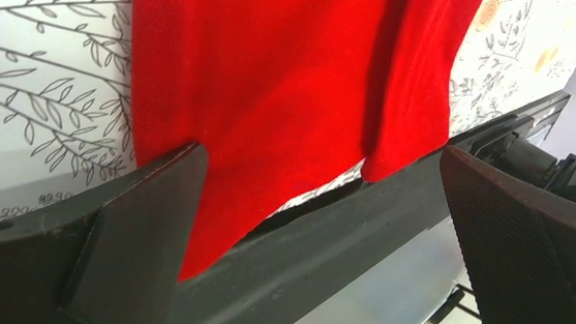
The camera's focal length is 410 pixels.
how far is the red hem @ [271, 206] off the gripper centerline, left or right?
0.9in left.
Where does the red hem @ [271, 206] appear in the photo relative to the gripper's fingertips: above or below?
Below.
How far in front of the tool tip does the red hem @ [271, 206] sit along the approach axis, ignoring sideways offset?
0.2in.
